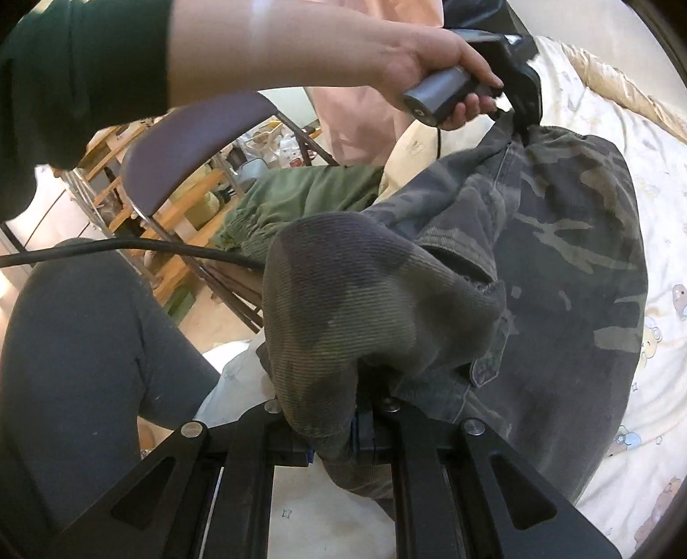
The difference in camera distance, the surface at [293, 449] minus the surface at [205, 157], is -18.4 inches.
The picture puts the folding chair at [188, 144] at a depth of 20.0 inches.
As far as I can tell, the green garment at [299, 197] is 17.4 inches from the camera.
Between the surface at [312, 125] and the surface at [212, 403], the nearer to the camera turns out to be the surface at [212, 403].
